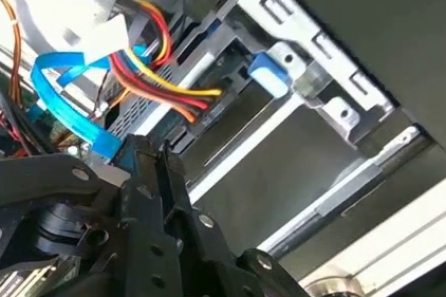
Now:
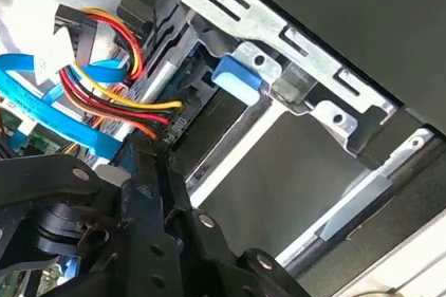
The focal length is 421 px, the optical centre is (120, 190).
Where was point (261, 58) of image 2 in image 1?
[290, 57]
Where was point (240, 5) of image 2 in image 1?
[284, 11]
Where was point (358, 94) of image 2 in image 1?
[366, 94]
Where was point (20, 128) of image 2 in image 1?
[38, 103]
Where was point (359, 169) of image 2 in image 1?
[353, 159]
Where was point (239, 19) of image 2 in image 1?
[281, 23]
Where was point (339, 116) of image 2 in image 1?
[346, 112]
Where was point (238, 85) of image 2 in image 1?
[271, 78]
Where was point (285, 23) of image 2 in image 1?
[318, 30]
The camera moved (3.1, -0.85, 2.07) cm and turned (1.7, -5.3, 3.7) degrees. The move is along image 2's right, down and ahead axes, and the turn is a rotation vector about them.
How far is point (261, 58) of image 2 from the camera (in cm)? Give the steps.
Match in image 1: (290, 57)
Lens distortion: small
Without the rotation = (290, 57) rotated by (-1.7, 5.3, -3.7) degrees = (326, 53)
Shift in x = 326 − 261 = 65 px
Pixels from centre = 326 − 120 = 206 px
Depth = (focal length × move right − pixels from centre × move ahead) / shift = (421 × 3.1 − 206 × 2.07) / 65 = (1305.1 − 426.42) / 65 = 878.68 / 65 = 13.5 cm
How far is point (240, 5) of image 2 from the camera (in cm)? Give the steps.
Match in image 1: (284, 11)
Lens distortion: small
Without the rotation = (284, 11) rotated by (-1.7, 5.3, -3.7) degrees = (316, 7)
Shift in x = 316 − 240 = 76 px
Pixels from centre = 316 − 120 = 196 px
Depth = (focal length × move right − pixels from centre × move ahead) / shift = (421 × 3.1 − 196 × 2.07) / 76 = (1305.1 − 405.72) / 76 = 899.38 / 76 = 11.8 cm
